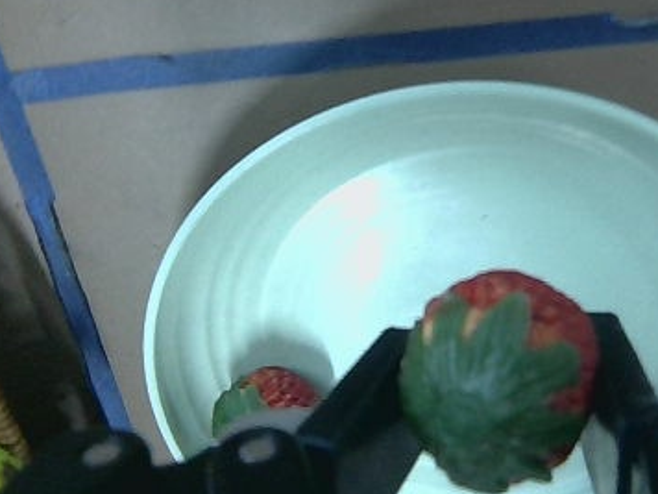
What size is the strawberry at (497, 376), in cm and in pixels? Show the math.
Real size ≈ 3.2 cm
Endpoints: (449, 473), (545, 283)
Size in pixels = √((545 - 449)² + (473 - 283)²) = 213 px
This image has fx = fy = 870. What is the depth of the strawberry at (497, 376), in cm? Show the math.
Distance = focal length × real size / size in pixels = 870 × 3.2 / 213 = 13.1 cm
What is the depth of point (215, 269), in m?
0.250
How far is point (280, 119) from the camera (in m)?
0.248
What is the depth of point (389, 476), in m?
0.127
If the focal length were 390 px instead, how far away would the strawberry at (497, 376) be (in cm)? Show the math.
Distance = focal length × real size / size in pixels = 390 × 3.2 / 213 = 5.9 cm
